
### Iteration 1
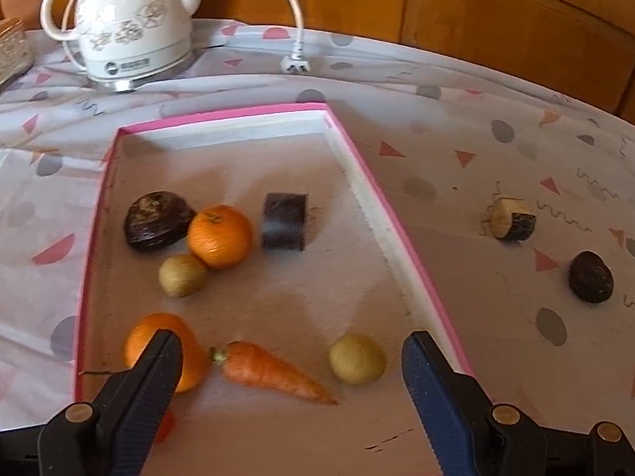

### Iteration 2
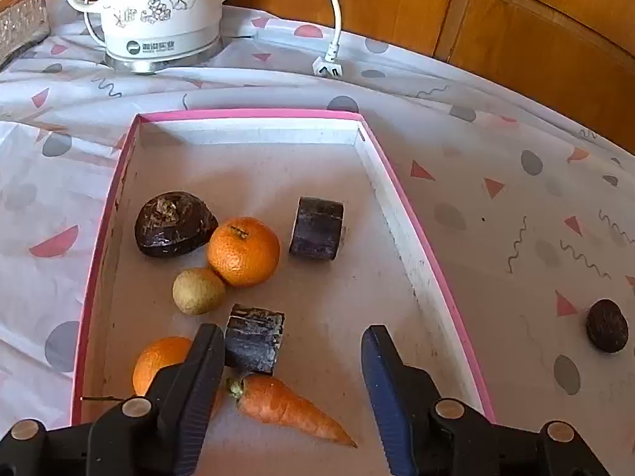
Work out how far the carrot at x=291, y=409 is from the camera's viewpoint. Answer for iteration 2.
0.159 metres

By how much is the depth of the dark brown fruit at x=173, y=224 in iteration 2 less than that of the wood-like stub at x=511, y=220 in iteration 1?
0.046 metres

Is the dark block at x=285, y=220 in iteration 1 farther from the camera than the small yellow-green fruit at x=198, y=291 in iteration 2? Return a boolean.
true

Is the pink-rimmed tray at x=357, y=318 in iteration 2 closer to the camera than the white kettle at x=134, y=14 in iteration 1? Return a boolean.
true

